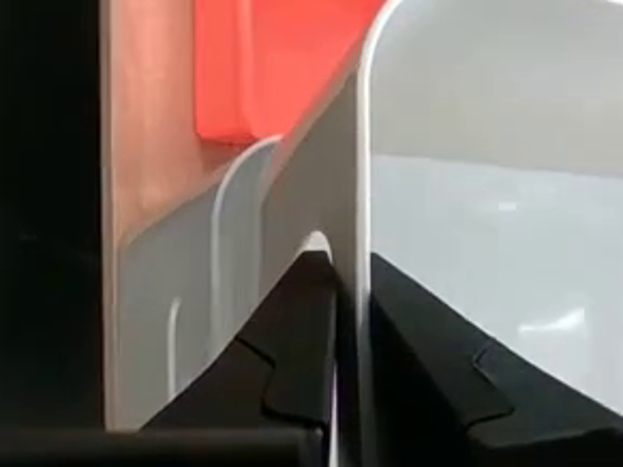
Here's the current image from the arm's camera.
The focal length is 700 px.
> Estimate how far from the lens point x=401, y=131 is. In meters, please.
Looks like 0.177 m.
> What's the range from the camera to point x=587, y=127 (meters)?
That's 0.187 m.
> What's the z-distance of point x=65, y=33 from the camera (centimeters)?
37.3 cm.
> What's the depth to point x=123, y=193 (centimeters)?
Roughly 23.3 cm.
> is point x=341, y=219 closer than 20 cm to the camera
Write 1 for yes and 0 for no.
1
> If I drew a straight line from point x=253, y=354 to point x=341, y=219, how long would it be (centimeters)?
approx 3.3 cm
